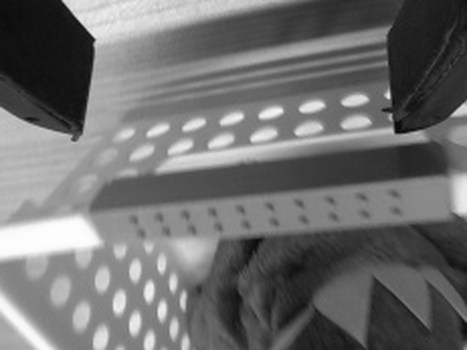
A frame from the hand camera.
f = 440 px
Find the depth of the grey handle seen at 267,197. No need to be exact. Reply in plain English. Estimated at 10 cm.
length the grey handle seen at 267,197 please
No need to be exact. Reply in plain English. 8 cm or so.
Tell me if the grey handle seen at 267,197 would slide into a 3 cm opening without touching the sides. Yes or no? yes
